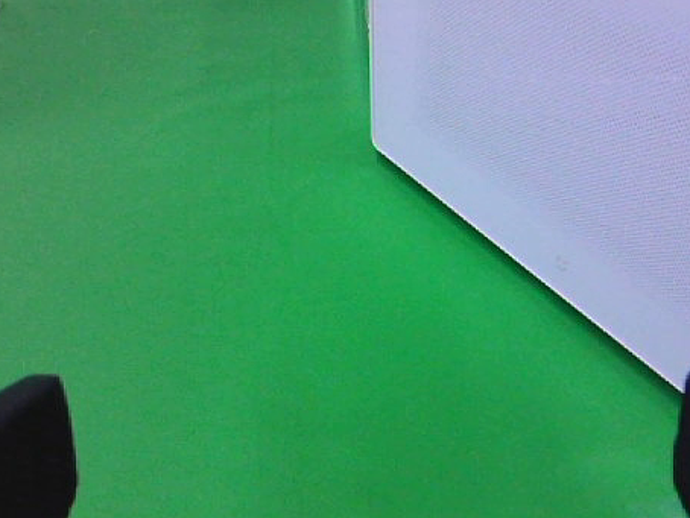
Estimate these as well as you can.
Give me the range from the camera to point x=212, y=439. 0.421 metres.
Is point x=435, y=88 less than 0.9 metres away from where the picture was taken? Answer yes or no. Yes.
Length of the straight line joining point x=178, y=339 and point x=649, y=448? 0.278 metres.
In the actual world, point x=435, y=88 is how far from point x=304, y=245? 0.138 metres.
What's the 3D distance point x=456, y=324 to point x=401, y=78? 0.166 metres.
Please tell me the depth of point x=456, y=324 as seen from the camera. 0.461 metres.
